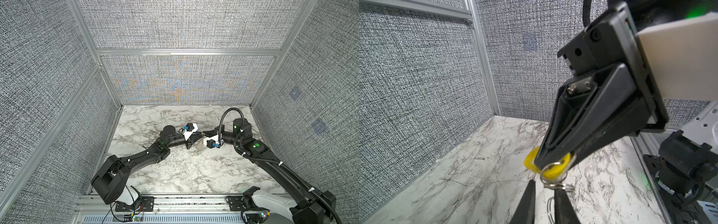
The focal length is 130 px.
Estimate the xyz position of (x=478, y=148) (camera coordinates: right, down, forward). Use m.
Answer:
(-0.269, 0.128, 0.516)

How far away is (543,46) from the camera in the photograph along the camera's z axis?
56.5 centimetres

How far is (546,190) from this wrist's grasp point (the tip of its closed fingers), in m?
0.30

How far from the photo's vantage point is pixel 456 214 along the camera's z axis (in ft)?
1.04

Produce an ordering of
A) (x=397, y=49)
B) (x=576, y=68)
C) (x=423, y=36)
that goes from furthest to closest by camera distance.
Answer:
(x=423, y=36) → (x=397, y=49) → (x=576, y=68)

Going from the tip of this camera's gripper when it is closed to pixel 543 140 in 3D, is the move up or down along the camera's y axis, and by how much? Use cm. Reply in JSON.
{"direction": "up", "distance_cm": 3.3}

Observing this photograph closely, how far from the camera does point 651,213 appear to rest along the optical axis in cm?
29.7

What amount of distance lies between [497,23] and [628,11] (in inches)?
25.81

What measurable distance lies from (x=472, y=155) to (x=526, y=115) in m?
0.36

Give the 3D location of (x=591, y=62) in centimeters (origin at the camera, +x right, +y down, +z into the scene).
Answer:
(3.8, -4.0, 10.1)

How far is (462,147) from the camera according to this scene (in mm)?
527

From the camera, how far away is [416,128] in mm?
439

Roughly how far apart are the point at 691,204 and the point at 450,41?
2.974 feet

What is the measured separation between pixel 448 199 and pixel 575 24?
700 millimetres

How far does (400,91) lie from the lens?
1.289ft

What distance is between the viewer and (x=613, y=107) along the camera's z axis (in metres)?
0.08

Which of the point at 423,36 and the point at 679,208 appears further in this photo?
the point at 423,36

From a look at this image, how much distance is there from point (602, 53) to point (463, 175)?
501 mm

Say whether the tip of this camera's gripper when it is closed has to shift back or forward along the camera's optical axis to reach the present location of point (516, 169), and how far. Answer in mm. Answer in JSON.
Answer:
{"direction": "forward", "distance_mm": 325}

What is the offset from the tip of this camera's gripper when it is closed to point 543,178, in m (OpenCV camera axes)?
(0.000, -0.014, -0.017)

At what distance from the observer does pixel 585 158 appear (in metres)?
0.08

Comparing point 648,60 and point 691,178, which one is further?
point 691,178

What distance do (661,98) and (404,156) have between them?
0.65 m

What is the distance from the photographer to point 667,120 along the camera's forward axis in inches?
4.18

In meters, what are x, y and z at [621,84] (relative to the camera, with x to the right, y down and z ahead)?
(0.048, -0.018, 0.079)

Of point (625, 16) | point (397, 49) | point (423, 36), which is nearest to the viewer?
point (625, 16)

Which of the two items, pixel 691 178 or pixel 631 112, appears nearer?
pixel 631 112
